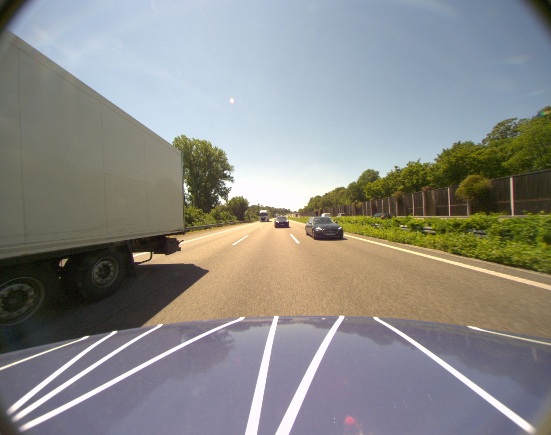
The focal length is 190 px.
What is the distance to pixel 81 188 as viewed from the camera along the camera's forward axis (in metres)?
3.33

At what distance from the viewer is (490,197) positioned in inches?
1012

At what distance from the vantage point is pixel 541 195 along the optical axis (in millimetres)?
20344

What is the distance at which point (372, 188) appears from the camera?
5782 centimetres

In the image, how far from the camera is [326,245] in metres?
10.7

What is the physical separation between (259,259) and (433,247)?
7.28m

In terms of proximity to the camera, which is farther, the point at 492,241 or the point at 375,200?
the point at 375,200

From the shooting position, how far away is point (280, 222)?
30259 millimetres

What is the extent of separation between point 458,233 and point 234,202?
5058cm

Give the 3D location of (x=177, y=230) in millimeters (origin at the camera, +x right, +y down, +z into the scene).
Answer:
(-3334, 354, 6496)

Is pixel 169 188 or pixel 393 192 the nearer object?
pixel 169 188

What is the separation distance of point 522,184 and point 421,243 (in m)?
25.2

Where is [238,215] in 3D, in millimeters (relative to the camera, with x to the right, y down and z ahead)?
(-12632, -1540, 64244)

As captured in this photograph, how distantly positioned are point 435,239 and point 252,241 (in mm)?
9929

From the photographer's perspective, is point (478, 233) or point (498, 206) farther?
point (498, 206)

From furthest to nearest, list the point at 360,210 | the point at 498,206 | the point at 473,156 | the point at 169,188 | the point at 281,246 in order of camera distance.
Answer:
the point at 360,210 → the point at 473,156 → the point at 498,206 → the point at 281,246 → the point at 169,188

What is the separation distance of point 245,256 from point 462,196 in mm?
35138

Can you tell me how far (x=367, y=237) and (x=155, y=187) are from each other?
42.1 feet

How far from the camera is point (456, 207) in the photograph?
29.7 meters

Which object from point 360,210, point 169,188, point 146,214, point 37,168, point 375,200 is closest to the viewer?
point 37,168

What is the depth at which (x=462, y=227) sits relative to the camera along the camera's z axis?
306 inches

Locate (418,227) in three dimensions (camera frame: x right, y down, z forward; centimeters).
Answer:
(759, 41, 1036)

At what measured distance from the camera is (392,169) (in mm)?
48276
